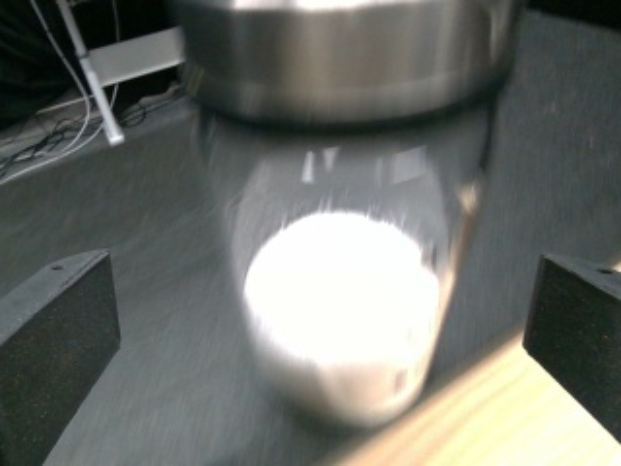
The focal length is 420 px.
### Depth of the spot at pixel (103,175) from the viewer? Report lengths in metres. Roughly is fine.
Somewhere near 0.55 metres.

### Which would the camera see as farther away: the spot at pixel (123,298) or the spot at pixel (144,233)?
The spot at pixel (144,233) is the more distant one.

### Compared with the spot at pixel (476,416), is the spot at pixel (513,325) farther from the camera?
Yes.

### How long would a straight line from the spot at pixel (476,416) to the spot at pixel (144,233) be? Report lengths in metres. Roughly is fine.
My estimate is 0.37 metres.

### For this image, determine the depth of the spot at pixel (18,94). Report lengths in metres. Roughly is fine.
It's roughly 1.63 metres from the lens.

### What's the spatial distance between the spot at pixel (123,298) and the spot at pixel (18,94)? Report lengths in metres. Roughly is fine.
Roughly 1.72 metres in a straight line.

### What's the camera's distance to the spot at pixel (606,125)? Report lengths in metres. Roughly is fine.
About 0.58 metres from the camera.

